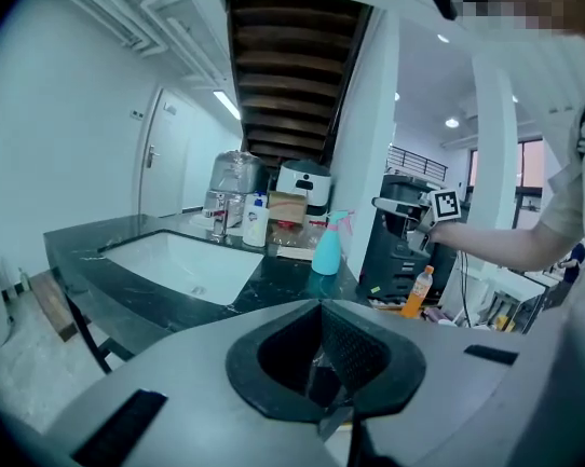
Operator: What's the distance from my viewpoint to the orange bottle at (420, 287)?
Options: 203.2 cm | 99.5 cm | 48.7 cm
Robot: 48.7 cm
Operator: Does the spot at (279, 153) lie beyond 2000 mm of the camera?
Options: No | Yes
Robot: Yes
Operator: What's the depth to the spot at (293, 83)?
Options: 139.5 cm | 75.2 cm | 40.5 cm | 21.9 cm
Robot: 139.5 cm
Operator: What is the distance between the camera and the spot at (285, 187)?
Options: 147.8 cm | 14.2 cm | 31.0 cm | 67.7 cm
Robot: 147.8 cm
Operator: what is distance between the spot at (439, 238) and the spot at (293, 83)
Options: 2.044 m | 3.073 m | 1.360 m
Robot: 2.044 m
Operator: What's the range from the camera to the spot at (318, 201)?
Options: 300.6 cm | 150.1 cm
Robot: 150.1 cm
